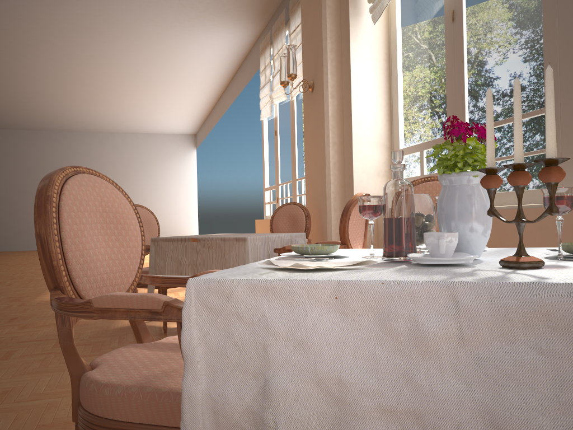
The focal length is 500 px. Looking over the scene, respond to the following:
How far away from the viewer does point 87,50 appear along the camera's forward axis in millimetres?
9128

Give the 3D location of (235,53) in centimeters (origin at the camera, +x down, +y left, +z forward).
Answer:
(-321, 98, 951)

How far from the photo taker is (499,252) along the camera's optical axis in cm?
121

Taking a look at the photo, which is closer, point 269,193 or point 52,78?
point 269,193

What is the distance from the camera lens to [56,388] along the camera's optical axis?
2349mm

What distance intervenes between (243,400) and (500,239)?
2.25 metres

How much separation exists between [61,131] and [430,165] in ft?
52.5

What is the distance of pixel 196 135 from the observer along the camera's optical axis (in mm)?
18049

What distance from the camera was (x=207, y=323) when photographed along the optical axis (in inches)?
31.2

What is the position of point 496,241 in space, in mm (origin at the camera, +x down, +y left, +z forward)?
(108, -1138, 2687)

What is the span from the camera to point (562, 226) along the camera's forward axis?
3.07ft

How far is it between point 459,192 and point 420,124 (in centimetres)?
283

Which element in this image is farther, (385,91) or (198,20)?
(198,20)

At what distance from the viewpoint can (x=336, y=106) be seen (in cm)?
412

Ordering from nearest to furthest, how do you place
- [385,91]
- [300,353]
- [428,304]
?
[428,304], [300,353], [385,91]

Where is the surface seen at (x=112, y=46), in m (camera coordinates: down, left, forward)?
(-3.15, 3.15, 8.99)

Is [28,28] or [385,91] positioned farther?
[28,28]

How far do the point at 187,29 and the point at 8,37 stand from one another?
3098mm

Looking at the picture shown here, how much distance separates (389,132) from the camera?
4.06 m

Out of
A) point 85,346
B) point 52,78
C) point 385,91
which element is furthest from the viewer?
point 52,78

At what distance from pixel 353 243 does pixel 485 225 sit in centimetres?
203

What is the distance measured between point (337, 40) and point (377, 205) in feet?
11.2

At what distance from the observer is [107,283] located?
1317 mm
